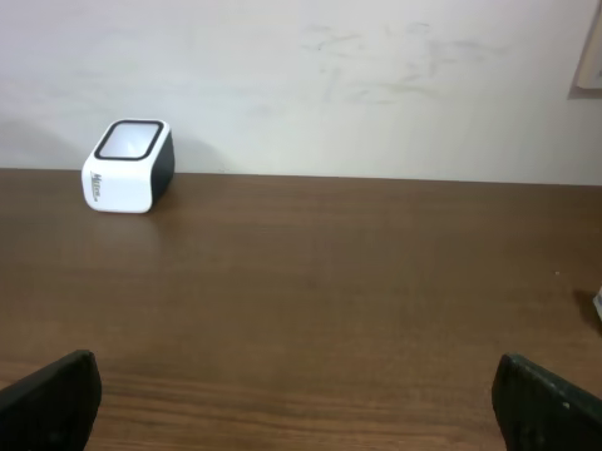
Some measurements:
estimated 3D distance, the spot at (557, 310) to the spot at (238, 174): 18 inches
the spot at (404, 150) farther than the spot at (169, 402) by: 13 inches
the spot at (502, 341) compared to the spot at (238, 174), nearer: the spot at (502, 341)
